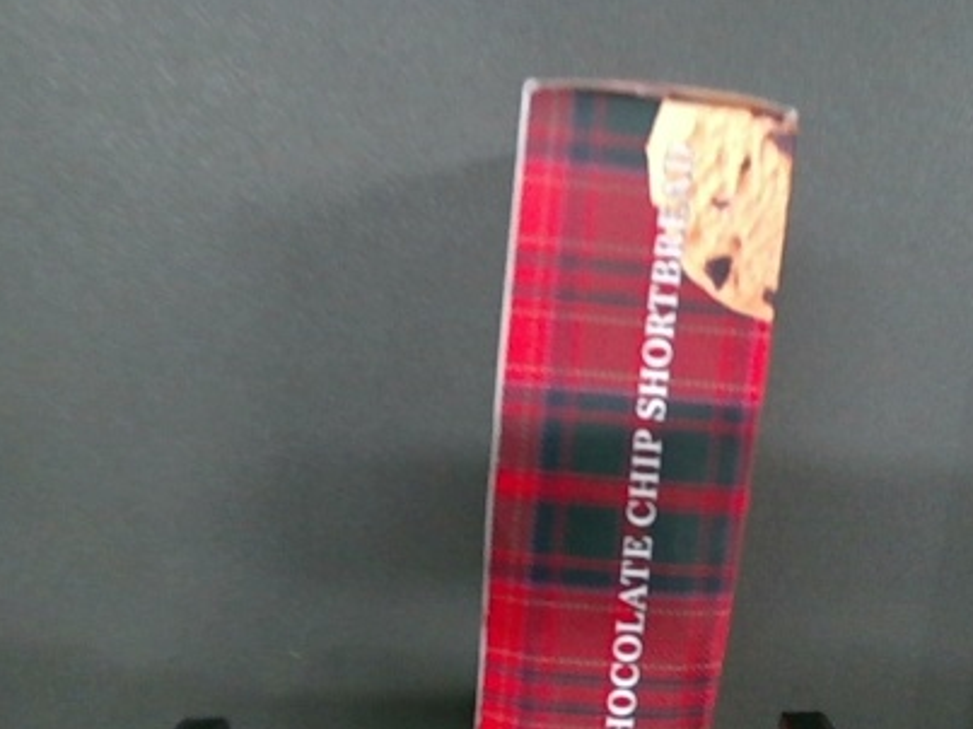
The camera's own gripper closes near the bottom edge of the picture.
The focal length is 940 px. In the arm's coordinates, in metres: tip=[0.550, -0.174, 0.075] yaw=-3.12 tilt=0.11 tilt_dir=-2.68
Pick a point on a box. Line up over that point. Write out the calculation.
Box: pixel (633, 551)
Where the gripper would land: (497, 717)
Gap right in the image ≈ 0.021 m
Gap up in the image ≈ 0.035 m
Image right, in the arm's axes = (cos(yaw), sin(yaw)) = (cos(-3.12), sin(-3.12)) = (-1.000, -0.022)
Image up, in the arm's axes = (-sin(yaw), cos(yaw)) = (0.022, -1.000)
Move = gap right × image right + gap up × image up = 0.021 × (-1.000, -0.022) + 0.035 × (0.022, -1.000) = (-0.020, -0.035) m
New position = tip + move = (0.550, -0.174) + (-0.020, -0.035) = (0.530, -0.209) m
Length of the move = √((-0.020)² + (-0.035)²) = 0.040 m
Lined up to begin with (within 0.02 m)? 0.040 ≥ 0.02, so no
